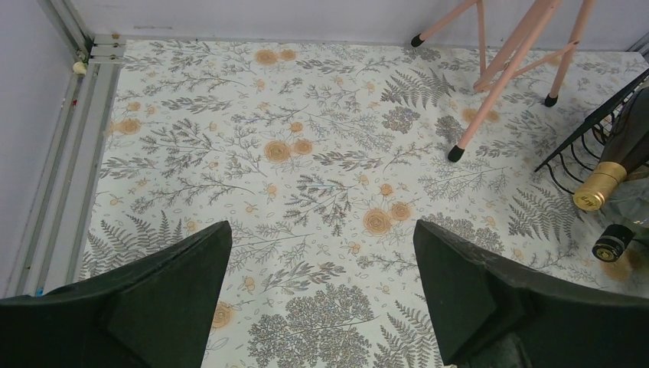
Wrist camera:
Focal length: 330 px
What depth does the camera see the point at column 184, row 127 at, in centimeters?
50.1 centimeters
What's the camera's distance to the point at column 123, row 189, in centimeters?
44.2 centimeters
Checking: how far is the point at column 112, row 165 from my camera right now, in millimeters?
455 millimeters
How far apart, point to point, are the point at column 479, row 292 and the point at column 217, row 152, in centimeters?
45.5 centimeters
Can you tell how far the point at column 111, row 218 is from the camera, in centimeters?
42.1 centimeters
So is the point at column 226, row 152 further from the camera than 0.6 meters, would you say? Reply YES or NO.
NO
